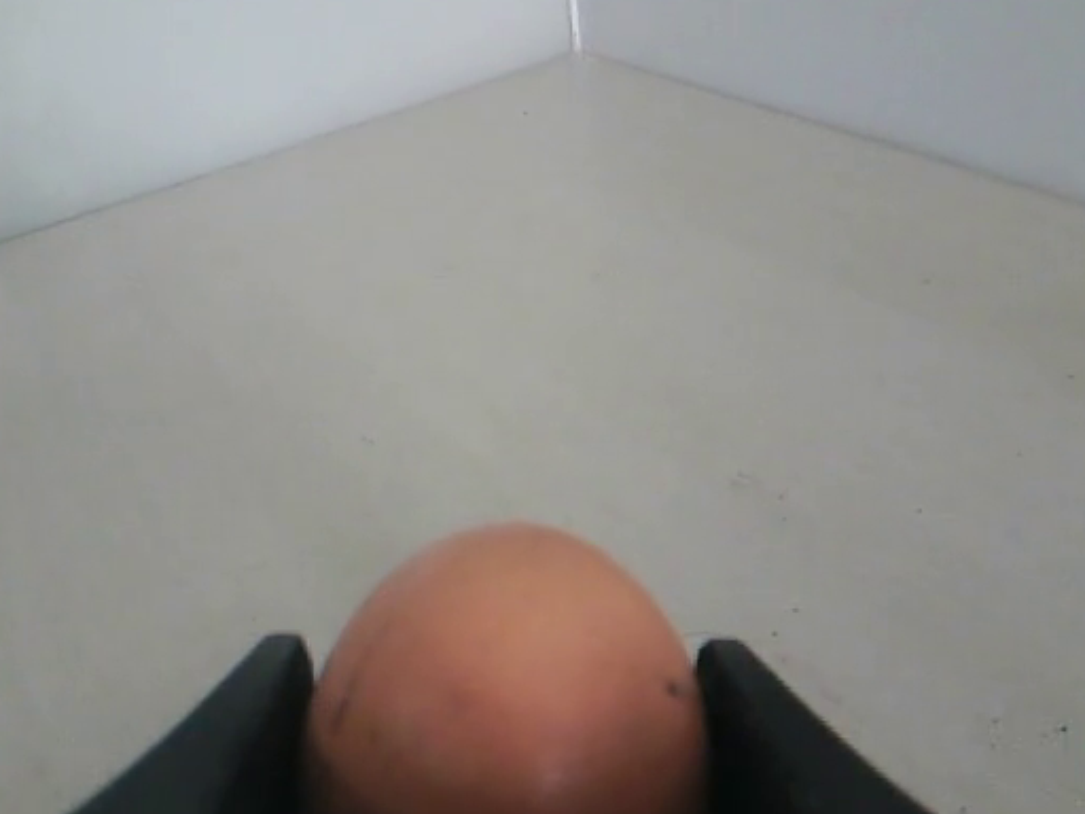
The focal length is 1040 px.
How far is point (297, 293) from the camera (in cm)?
42.8
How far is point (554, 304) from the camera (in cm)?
38.8
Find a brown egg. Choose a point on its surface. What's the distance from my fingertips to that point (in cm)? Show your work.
Where the fingertips would meet: at (506, 709), depth ≈ 12.0 cm
Brown egg: at (503, 764), depth ≈ 8.6 cm
Forward = object depth − fingertip depth = 8.6 − 12.0 = -3.4 cm
Right of the fingertips ≈ 0.0 cm
Down from the fingertips ≈ -0.4 cm
Total distance = √(forward² + right² + down²) = √((-3.4)² + 0.0² + (-0.4)²) = 3.4 cm
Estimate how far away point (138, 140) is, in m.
0.522
